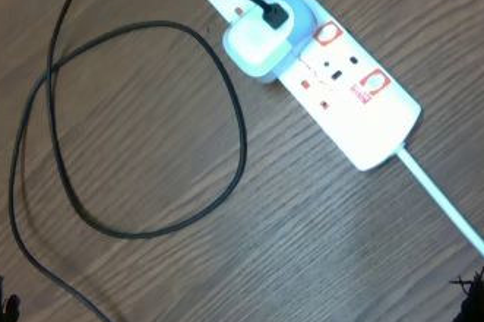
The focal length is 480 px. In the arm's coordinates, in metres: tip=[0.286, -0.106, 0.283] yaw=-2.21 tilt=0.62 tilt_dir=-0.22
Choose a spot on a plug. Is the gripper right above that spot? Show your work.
Plug: pixel (265, 37)
Going straight down, the gripper lands at: (340, 222)
Error right in the image ≈ -0.047 m
Error up in the image ≈ 0.136 m
Image right, in the arm's axes = (cos(yaw), sin(yaw)) = (cos(-2.21), sin(-2.21)) = (-0.597, -0.803)
Image up, in the arm's axes = (-sin(yaw), cos(yaw)) = (0.803, -0.597)
Move = error right * image right + error up * image up = -0.047 * (-0.597, -0.803) + 0.136 * (0.803, -0.597) = (0.137, -0.043) m
New position = tip + move = (0.286, -0.106) + (0.137, -0.043) = (0.423, -0.149) m
Distance to move = sqrt(0.137^2 + (-0.043)^2) = 0.144 m
Lined up (within 0.02 m)? 0.144 >= 0.02, so no
